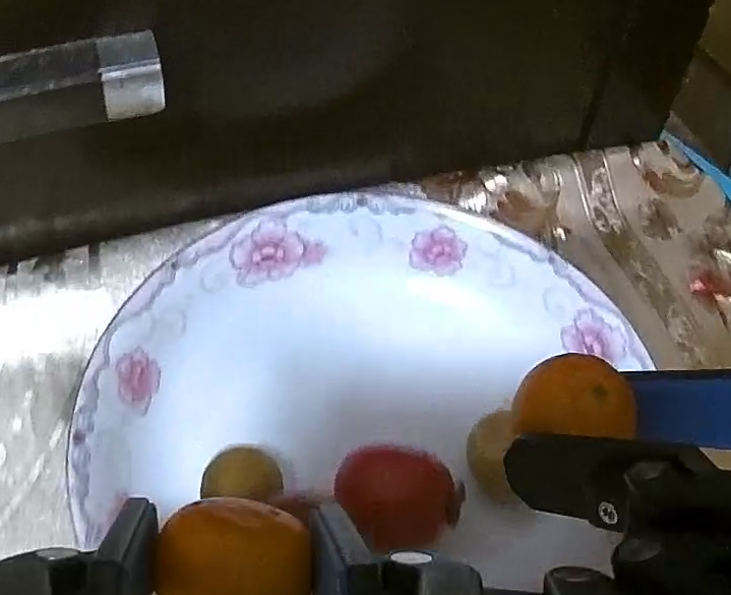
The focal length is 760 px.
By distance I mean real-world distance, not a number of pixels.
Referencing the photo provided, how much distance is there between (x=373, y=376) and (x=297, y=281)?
42mm

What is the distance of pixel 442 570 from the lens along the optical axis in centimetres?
9.9

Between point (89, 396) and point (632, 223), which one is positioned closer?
point (89, 396)

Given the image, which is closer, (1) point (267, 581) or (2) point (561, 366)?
(1) point (267, 581)

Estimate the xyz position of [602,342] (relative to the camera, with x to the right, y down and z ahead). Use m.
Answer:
(0.080, 0.014, 0.245)

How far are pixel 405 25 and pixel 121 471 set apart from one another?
0.17m

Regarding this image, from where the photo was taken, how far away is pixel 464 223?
0.861ft

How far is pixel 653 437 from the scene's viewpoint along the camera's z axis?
0.581 feet

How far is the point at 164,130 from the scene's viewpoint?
0.24m

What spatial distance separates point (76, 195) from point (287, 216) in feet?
0.24

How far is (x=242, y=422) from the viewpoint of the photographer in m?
0.23

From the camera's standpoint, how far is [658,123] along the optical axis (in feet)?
1.08

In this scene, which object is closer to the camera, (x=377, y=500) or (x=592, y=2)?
(x=377, y=500)

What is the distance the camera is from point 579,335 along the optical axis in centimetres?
25.0

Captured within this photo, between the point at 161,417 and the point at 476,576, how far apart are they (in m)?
0.15

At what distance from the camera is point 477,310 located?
26.3 centimetres

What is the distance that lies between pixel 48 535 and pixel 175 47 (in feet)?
0.52

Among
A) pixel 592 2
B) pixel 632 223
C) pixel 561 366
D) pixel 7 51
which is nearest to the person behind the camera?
pixel 561 366

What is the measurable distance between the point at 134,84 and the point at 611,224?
20.8cm

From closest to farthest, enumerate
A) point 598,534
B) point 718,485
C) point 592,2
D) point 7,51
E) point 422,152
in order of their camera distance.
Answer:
point 718,485 → point 7,51 → point 598,534 → point 592,2 → point 422,152

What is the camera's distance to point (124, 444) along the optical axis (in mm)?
211

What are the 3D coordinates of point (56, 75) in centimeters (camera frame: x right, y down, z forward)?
(-8.6, -6.5, 19.6)

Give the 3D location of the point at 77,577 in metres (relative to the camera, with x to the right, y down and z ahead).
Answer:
(-0.041, 0.041, 0.099)
